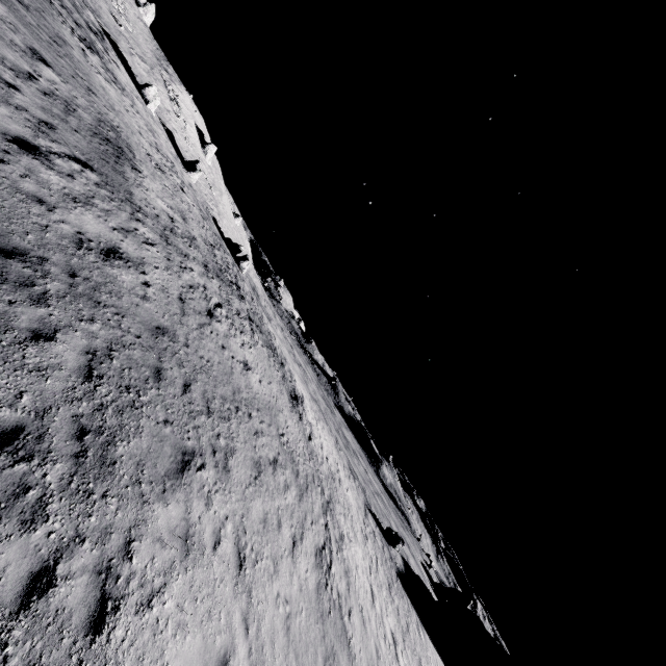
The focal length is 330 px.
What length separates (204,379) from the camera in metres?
11.3

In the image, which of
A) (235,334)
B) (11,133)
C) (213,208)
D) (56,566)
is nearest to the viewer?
(56,566)

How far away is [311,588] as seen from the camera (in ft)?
39.1

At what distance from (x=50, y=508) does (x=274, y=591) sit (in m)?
7.07

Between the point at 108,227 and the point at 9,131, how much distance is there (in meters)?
2.93

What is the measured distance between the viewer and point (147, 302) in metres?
10.4

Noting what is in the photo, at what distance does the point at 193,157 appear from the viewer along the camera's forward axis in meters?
53.8

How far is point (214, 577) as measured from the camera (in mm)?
7340

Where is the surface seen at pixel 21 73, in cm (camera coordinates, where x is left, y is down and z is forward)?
(962, -801, 1027)

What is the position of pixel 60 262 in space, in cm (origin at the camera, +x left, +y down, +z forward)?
(638, -165, 781)

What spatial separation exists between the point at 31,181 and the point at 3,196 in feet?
4.35

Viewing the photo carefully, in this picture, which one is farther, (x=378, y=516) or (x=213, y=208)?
(x=213, y=208)

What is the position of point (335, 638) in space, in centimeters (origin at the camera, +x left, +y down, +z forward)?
(-9, 1098, 1197)

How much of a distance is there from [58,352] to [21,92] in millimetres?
9058

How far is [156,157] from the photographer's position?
75.6 ft

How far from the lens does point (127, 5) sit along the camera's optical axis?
48.3m

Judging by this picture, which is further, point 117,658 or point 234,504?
point 234,504

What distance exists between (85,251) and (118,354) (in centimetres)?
321

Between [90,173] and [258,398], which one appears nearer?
[90,173]

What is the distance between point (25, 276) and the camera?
6676 millimetres

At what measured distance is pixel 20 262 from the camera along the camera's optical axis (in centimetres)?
674

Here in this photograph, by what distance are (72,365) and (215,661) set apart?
6.33m

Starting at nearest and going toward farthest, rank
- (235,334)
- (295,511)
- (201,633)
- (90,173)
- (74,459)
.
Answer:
(74,459) → (201,633) → (90,173) → (295,511) → (235,334)
